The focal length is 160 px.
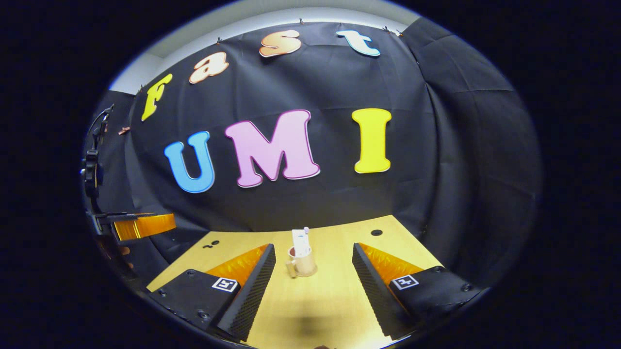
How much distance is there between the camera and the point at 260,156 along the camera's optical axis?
23.93 inches

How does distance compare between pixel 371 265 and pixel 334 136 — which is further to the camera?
pixel 334 136

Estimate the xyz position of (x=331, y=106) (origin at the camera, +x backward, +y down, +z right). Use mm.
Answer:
(-562, -328, 81)

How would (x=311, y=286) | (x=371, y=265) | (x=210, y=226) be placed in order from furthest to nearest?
1. (x=210, y=226)
2. (x=311, y=286)
3. (x=371, y=265)

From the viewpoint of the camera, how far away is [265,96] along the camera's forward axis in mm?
535

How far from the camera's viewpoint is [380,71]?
0.500 meters

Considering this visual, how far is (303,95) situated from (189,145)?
578mm

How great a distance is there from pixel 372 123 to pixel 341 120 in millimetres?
133

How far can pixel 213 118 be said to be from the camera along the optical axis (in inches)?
21.45

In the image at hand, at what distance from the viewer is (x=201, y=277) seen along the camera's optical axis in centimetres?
6.2

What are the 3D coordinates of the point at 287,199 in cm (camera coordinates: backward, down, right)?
(-69.2, 10.4, -10.3)

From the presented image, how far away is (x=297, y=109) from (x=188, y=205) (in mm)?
816

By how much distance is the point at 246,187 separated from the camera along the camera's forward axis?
0.652 metres

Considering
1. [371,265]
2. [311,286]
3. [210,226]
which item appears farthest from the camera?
[210,226]

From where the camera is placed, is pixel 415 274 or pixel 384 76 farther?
pixel 384 76

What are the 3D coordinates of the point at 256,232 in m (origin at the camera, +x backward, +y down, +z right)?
(-0.798, 0.344, -0.307)

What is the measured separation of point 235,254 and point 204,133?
0.641 m

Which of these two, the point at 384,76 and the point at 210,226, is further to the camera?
the point at 210,226

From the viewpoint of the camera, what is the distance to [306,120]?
578 millimetres

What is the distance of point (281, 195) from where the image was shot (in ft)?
2.233

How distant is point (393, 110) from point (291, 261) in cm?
78.2

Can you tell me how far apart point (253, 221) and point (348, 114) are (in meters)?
0.727

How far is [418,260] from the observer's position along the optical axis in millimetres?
373
